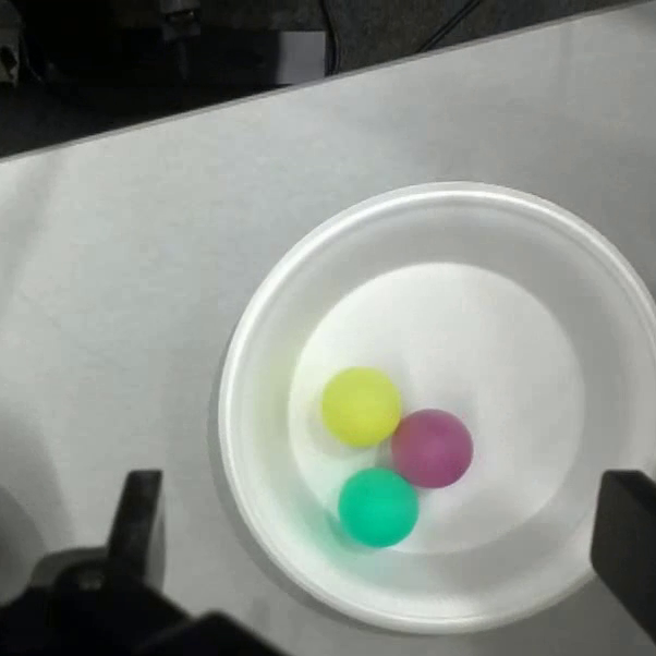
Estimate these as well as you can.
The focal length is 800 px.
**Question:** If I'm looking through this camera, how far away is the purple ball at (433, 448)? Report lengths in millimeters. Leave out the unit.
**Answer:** 384

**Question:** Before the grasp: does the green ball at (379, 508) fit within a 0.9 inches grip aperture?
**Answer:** No.

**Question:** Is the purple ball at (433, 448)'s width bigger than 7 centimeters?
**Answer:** No.

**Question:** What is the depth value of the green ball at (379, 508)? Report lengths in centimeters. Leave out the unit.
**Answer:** 38.4

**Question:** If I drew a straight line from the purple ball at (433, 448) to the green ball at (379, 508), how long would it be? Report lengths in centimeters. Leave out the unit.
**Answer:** 3.9

